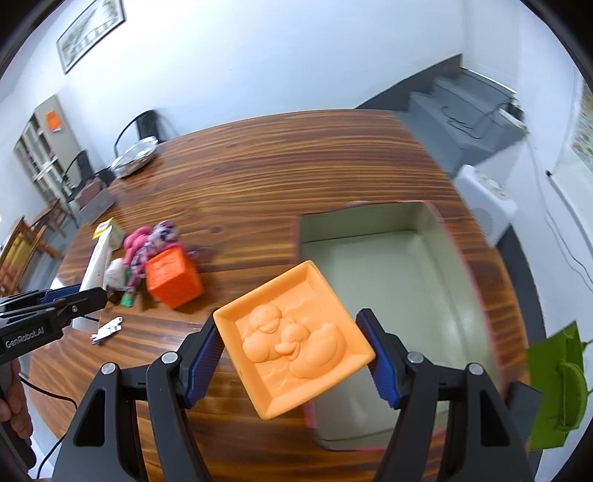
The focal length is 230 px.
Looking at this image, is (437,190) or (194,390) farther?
(437,190)

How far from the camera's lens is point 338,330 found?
8.7 centimetres

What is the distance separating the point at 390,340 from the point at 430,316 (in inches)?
7.13

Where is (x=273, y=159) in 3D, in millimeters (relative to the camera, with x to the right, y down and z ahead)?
(-39, -200, 456)

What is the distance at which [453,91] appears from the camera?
0.963 metres

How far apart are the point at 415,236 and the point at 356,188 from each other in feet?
0.439

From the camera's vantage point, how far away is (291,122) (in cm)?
58.2

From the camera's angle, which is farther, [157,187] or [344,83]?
[344,83]

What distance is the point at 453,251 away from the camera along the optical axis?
0.205 meters

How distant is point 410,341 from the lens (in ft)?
0.681

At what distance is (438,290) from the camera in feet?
0.771

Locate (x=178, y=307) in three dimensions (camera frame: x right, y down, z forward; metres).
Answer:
(-0.152, 0.073, 0.272)

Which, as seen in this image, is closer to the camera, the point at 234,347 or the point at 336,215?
the point at 234,347

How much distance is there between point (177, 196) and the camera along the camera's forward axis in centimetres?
43.4

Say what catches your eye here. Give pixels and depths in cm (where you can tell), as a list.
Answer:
- open red box (389, 281): 25.4 cm
- dark orange cube (172, 278): 23.7 cm
- green bag (555, 386)
- light orange duck-embossed cube (293, 339): 8.7 cm

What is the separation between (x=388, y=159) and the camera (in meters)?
0.412

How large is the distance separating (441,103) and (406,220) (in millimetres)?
1693

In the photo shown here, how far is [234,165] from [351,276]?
358 mm
